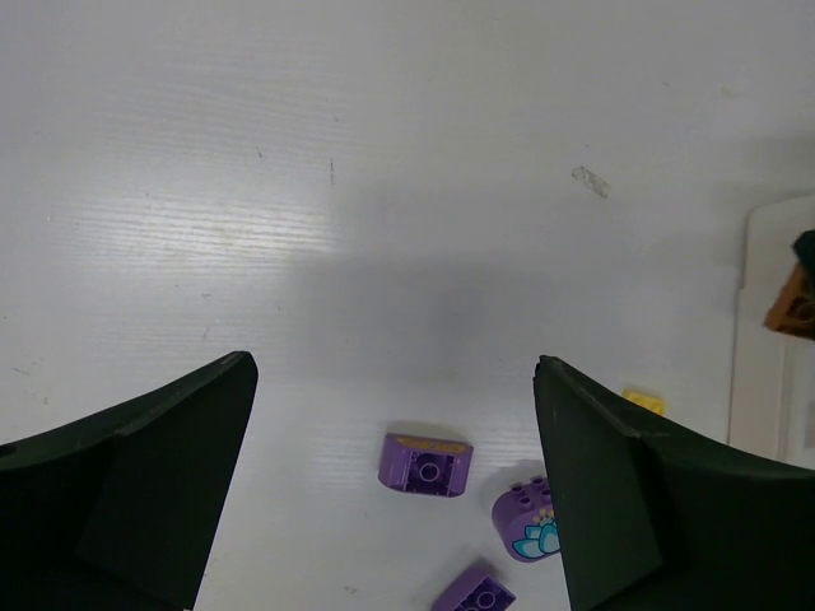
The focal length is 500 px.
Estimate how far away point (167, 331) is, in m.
0.320
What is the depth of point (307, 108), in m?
0.311
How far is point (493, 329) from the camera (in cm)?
34.6
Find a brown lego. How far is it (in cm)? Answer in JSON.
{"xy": [791, 317], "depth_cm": 28.8}
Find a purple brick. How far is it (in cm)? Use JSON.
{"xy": [476, 591], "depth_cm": 35.3}
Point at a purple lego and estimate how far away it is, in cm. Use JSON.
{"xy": [420, 465], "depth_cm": 33.4}
